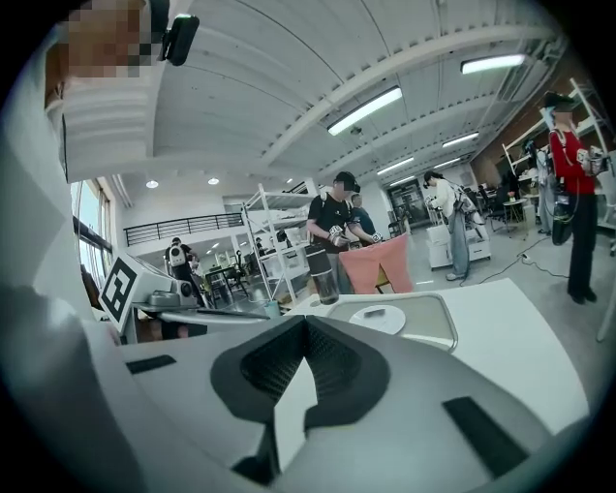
[INFO] the plate located at x=376, y=320 distance from lens: 0.37 metres.
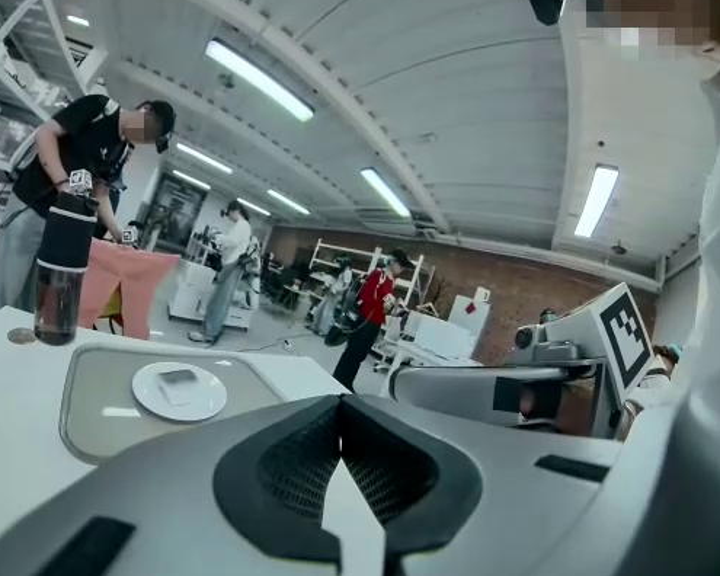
[INFO] the plate located at x=181, y=393 distance from lens: 0.28 metres.
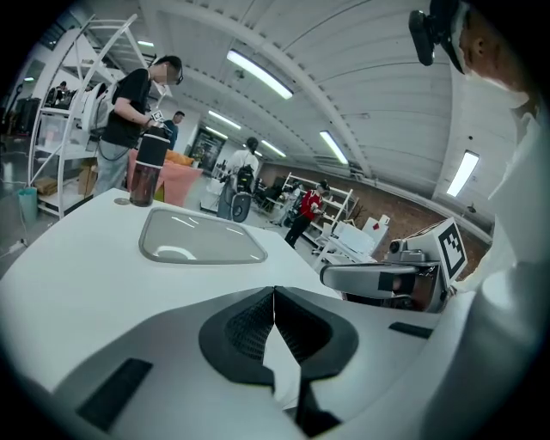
[INFO] the plate located at x=203, y=240 distance from lens: 0.35 metres.
